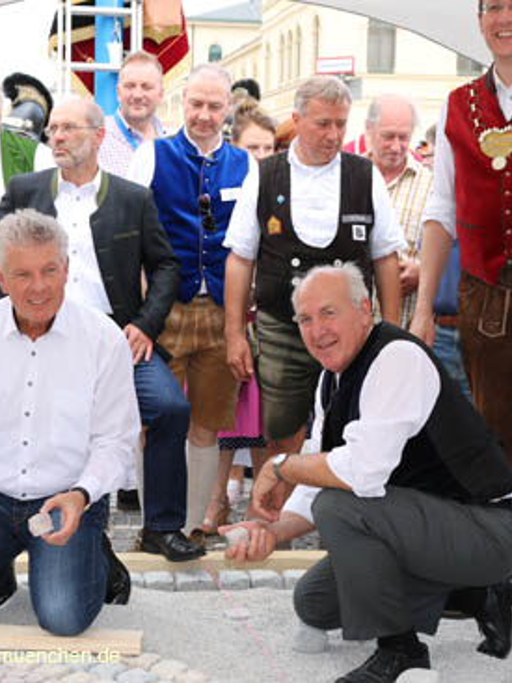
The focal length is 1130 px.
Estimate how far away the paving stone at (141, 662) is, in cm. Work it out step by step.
Opposite edges: (128, 666), (159, 656)
Actual size ≈ 10.0 cm
Apparent size = √((159 − 128)² + (666 − 656)²) = 33 px
Distance from the camera = focal length × actual size ÷ apparent size = 1130 × 10.0 ÷ 33 = 342.4 cm
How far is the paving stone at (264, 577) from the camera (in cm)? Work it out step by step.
Opposite edges: (250, 578), (284, 579)
Actual size ≈ 13.1 cm
Apparent size = √((284 − 250)² + (579 − 578)²) = 34 px
Distance from the camera = focal length × actual size ÷ apparent size = 1130 × 13.1 ÷ 34 = 435.4 cm
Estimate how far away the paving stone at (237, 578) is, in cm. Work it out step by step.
Opposite edges: (219, 579), (250, 579)
Actual size ≈ 12.2 cm
Apparent size = 250 − 219 = 31 px
Distance from the camera = focal length × actual size ÷ apparent size = 1130 × 12.2 ÷ 31 = 444.7 cm
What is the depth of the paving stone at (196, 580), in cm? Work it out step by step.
Opposite edges: (175, 581), (215, 579)
Actual size ≈ 15.4 cm
Apparent size = √((215 − 175)² + (581 − 579)²) = 40 px
Distance from the camera = focal length × actual size ÷ apparent size = 1130 × 15.4 ÷ 40 = 435.1 cm
